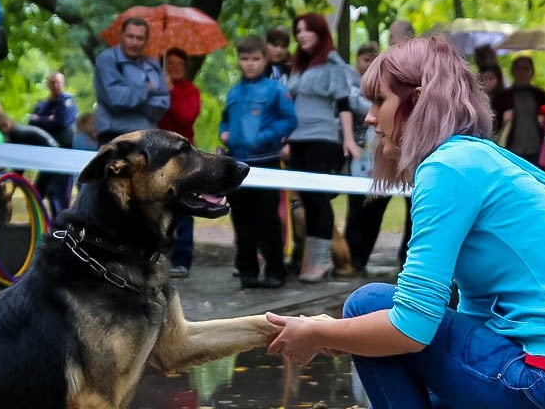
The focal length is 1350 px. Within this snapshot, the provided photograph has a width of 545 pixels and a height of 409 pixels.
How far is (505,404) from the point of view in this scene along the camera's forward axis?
13.8 feet

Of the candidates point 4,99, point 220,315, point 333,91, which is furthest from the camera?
point 4,99

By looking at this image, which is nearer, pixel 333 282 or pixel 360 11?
pixel 333 282

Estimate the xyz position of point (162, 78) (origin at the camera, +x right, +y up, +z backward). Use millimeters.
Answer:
(-985, 1127, -12112)

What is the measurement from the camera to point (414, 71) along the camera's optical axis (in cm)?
432

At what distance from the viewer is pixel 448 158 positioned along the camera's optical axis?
418 centimetres

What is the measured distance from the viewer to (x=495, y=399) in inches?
166

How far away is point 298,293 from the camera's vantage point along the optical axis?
11.7 meters

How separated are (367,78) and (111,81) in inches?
301

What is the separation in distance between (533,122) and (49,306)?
1077 centimetres

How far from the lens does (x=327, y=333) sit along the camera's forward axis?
4.28 m

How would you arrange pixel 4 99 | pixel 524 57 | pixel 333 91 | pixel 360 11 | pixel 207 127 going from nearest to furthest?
pixel 333 91 < pixel 524 57 < pixel 360 11 < pixel 207 127 < pixel 4 99

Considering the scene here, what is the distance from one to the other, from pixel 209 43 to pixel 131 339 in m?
11.6

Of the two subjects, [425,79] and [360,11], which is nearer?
[425,79]

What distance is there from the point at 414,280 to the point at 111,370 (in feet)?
3.57

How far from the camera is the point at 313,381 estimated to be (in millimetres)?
7906

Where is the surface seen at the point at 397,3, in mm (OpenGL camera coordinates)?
(3709, 5962, -40385)

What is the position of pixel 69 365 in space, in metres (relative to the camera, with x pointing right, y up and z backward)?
(-0.67, -0.53, -4.44)

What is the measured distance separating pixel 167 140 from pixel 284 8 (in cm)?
1412

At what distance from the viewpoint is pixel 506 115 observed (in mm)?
14609

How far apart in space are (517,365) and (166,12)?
467 inches

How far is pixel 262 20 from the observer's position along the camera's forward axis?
1990 cm

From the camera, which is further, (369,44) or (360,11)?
(360,11)
